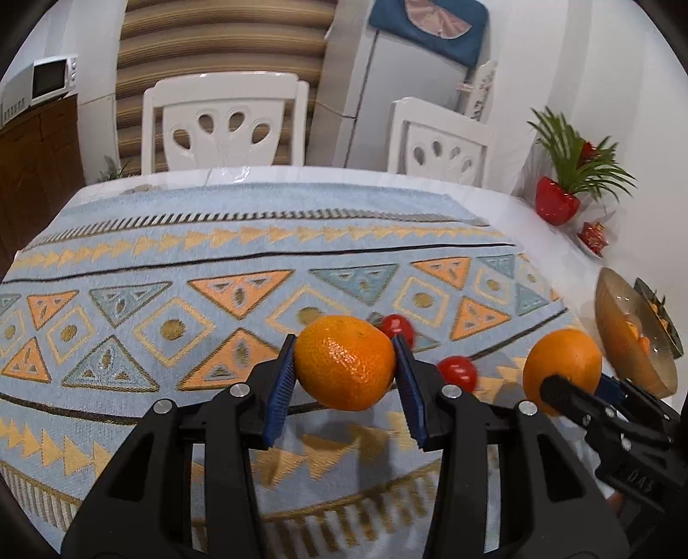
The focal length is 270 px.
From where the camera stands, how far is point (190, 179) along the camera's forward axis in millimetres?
343

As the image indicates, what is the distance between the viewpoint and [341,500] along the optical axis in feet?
0.333

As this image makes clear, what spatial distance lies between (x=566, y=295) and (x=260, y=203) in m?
0.475

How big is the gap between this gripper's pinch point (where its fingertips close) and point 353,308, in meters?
0.073

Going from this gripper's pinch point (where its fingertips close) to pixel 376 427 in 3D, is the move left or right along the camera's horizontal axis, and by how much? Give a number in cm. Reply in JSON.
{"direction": "right", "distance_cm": 1.9}

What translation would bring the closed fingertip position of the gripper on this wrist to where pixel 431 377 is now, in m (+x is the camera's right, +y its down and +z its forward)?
(0.031, 0.001, -0.044)

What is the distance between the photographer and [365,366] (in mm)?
95

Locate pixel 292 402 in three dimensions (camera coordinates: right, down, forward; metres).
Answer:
(-0.030, 0.074, 0.141)

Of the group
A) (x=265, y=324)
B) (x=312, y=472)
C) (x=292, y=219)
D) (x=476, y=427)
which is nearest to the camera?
(x=476, y=427)

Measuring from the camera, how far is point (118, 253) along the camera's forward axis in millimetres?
183

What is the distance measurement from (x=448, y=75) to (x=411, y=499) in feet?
4.302

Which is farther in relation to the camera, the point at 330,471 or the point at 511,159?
the point at 511,159

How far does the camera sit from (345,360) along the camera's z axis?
0.094 metres

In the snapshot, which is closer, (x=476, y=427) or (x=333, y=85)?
(x=476, y=427)

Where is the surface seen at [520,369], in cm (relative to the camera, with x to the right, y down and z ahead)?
(15.6, 8.3, 18.6)

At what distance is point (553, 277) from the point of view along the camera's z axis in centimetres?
34.9

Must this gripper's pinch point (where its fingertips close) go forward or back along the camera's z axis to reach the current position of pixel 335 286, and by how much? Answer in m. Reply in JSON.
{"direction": "forward", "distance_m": 0.085}

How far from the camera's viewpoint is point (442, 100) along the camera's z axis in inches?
36.70

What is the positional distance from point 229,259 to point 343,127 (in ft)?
3.106

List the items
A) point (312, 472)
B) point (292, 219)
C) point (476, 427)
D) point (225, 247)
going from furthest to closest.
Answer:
point (292, 219) > point (225, 247) > point (312, 472) > point (476, 427)

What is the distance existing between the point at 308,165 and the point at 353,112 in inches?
23.47

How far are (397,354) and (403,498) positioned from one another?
0.297ft

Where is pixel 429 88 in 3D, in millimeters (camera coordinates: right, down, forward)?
(363, -797, 885)

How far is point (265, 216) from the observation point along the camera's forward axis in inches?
10.64

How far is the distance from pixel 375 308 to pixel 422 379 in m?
0.123

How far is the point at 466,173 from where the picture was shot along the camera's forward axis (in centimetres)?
67.2

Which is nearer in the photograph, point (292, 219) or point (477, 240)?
point (292, 219)
